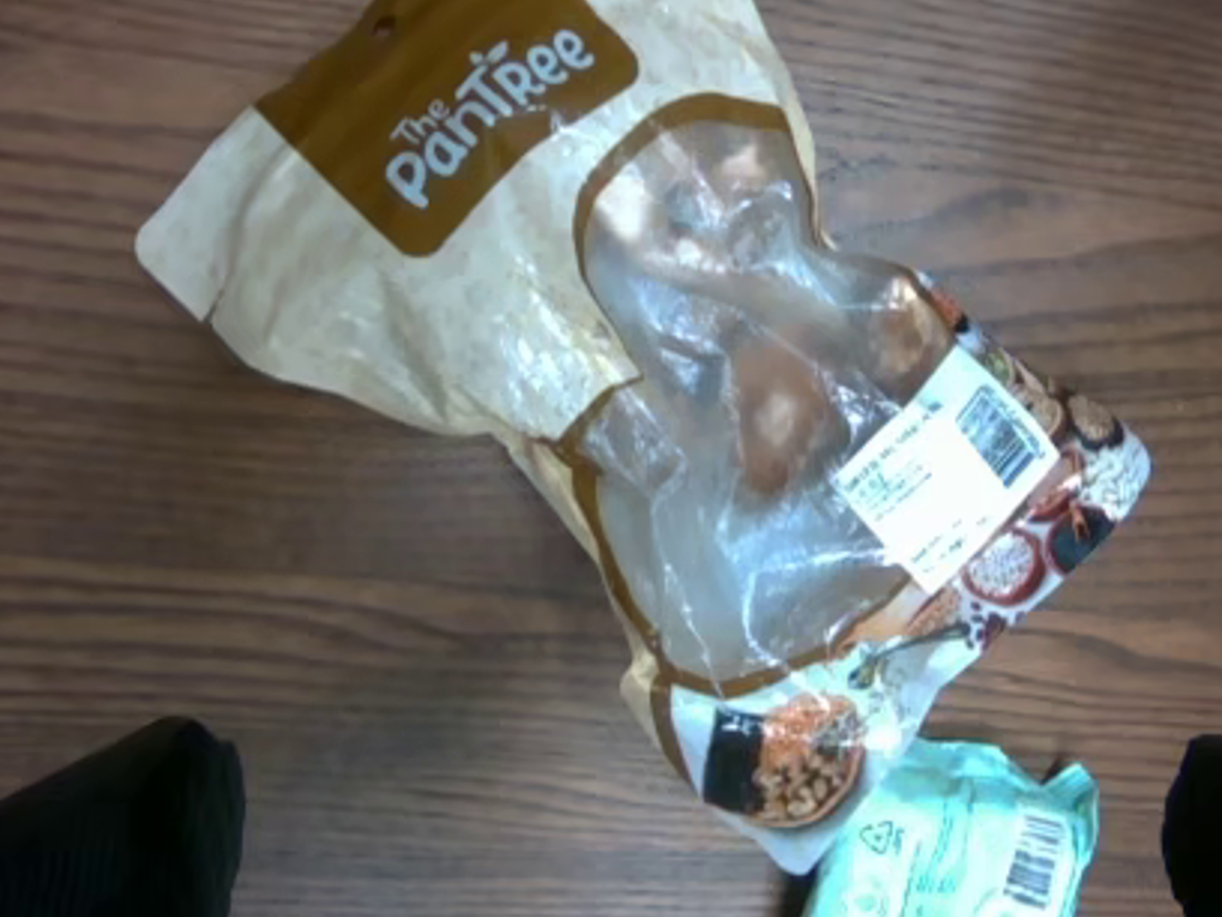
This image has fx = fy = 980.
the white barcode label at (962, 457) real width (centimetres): 4.7
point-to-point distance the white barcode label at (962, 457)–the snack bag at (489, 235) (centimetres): 12.0
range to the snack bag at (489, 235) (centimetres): 19.8
